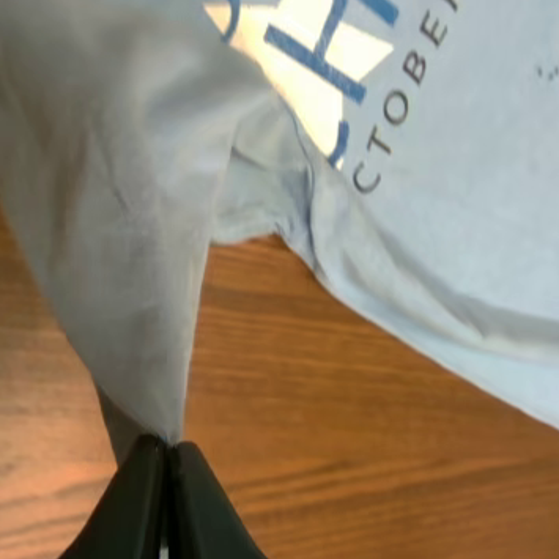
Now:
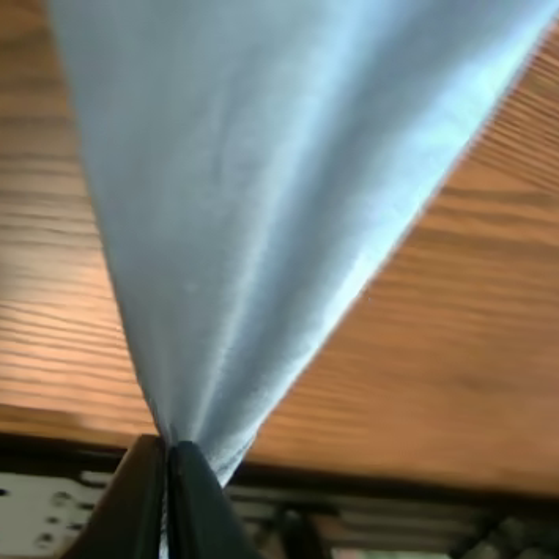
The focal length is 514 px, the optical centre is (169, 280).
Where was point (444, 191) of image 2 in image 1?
[261, 482]
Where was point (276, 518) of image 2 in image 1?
out of view
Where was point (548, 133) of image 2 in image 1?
[327, 421]
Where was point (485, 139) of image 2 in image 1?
[278, 440]
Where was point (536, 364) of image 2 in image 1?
out of view
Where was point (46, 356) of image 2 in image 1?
out of view
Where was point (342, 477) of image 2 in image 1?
out of view
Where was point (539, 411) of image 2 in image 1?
out of view
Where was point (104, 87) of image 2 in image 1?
out of view
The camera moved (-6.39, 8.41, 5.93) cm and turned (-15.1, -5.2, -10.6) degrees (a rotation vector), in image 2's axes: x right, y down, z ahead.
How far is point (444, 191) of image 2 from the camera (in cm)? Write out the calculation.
Same point in image 1: (261, 482)
Lens distortion: small
With the camera's turn undone = (261, 482) rotated by (15.1, 5.2, 10.6) degrees = (277, 357)
Shift in x = 277 - 444 = -167 px
Pixels from centre = 277 - 169 = 108 px
Depth = (focal length * move right - pixels from centre * move ahead) / shift = (514 * (-6.39) - 108 * 5.93) / (-167) = (-3284.46 - 640.44) / (-167) = -3924.9 / (-167) = 23.5 cm
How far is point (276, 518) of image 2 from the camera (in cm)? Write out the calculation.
Same point in image 1: out of view, so can't triangulate
Depth: about 33.3 cm
